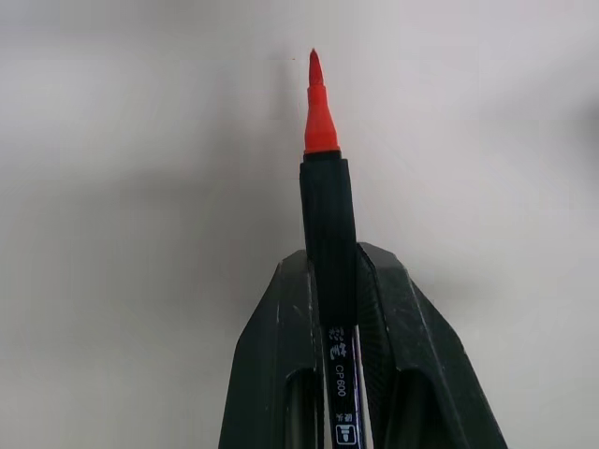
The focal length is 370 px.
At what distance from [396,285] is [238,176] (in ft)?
0.215

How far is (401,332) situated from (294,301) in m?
0.021

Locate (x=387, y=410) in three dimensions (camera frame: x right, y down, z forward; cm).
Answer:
(1.5, 3.1, 6.2)

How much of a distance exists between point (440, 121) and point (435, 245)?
41 millimetres

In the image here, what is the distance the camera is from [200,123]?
122 millimetres

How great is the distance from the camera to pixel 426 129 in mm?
119

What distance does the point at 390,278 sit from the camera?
0.075m

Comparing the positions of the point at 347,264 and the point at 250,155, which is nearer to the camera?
the point at 347,264

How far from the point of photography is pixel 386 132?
11.7 centimetres

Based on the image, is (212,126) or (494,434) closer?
(494,434)

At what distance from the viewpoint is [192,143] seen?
0.121 meters

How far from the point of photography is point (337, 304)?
0.300 feet

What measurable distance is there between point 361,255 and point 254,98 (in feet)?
0.223

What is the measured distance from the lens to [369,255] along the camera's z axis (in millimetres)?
86

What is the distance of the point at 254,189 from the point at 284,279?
1.78 inches

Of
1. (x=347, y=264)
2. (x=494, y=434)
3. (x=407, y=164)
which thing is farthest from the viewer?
(x=407, y=164)

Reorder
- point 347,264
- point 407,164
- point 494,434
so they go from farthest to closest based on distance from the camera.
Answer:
point 407,164, point 347,264, point 494,434

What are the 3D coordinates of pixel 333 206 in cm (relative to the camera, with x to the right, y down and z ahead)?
(0.9, -0.5, 9.2)

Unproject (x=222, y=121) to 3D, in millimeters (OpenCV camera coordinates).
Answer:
(-25, -36, 122)

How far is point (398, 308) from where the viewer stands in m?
0.068

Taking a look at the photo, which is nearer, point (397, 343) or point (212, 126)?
point (397, 343)

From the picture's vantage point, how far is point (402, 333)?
0.208 ft
